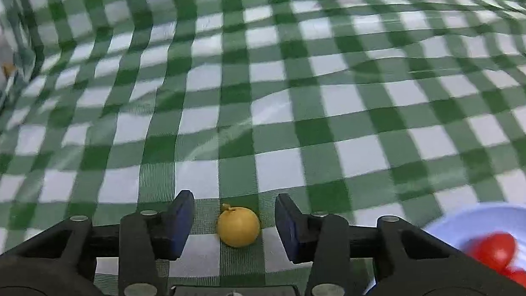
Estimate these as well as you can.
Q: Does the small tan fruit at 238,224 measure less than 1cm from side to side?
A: No.
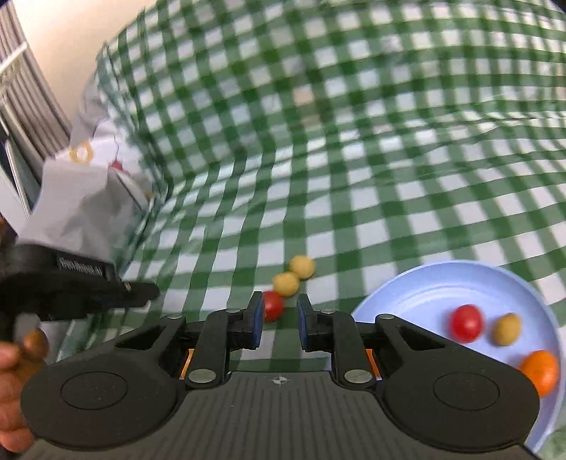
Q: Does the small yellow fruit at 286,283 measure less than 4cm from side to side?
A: Yes.
